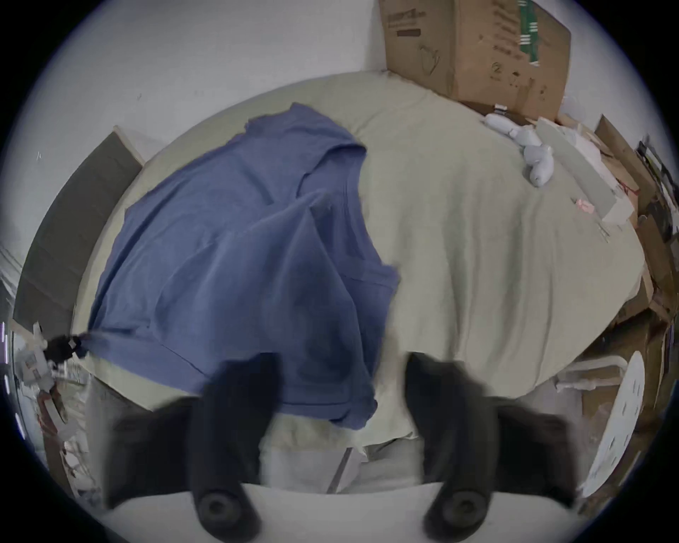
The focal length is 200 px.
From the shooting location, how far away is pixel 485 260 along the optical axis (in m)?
0.14

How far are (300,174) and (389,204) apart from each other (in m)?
0.12

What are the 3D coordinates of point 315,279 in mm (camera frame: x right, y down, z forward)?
(-23, 7, 190)

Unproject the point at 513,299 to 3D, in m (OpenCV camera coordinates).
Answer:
(0.145, 0.023, 0.126)

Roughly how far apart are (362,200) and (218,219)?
0.705ft

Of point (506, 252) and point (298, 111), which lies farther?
point (298, 111)

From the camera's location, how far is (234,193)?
0.889 ft

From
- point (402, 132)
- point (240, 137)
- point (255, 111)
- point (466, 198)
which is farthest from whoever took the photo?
point (255, 111)

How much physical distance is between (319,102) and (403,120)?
19.4 centimetres

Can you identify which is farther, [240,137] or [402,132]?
[240,137]

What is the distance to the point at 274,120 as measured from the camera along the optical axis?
0.30 m

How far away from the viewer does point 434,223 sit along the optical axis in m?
0.17

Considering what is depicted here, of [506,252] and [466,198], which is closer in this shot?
[506,252]

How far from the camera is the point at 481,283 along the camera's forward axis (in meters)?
0.14

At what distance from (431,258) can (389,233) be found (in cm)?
4.2

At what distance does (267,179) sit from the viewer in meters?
0.24

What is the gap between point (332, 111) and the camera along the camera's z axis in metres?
0.29

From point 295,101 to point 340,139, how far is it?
262 millimetres

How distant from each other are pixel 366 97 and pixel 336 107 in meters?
0.09

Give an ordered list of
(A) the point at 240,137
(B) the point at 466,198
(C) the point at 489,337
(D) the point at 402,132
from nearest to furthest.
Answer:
(C) the point at 489,337 < (B) the point at 466,198 < (D) the point at 402,132 < (A) the point at 240,137

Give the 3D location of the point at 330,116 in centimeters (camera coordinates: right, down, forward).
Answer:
(-1.6, -27.0, 28.0)

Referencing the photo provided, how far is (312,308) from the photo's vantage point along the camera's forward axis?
181 millimetres

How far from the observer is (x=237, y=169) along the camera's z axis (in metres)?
0.24
